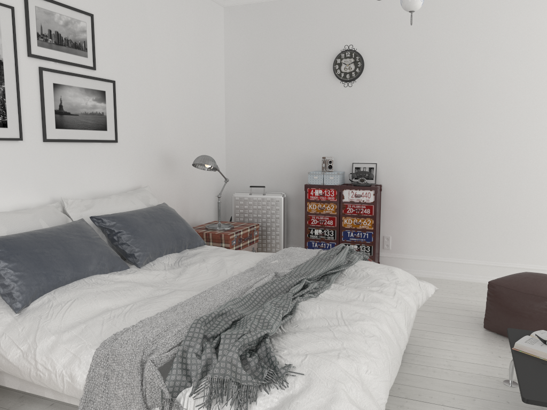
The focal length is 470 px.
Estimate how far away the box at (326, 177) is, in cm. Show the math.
Endpoints: (308, 178), (344, 178)
True span: about 38.0 cm
Span in the image = 344 - 308 = 36 px
Distance = focal length * true span / span in the image = 470 * 38.0 / 36 = 496.1 cm
